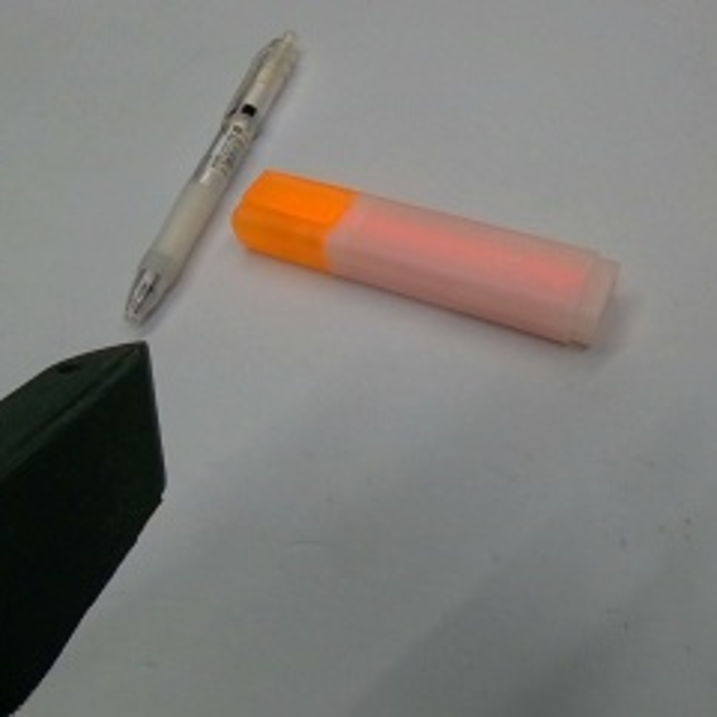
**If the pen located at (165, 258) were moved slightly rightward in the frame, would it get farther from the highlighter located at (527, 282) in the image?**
no

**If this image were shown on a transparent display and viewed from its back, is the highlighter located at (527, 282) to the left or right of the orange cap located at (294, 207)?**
left

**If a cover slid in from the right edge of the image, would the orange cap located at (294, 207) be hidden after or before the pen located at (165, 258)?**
before

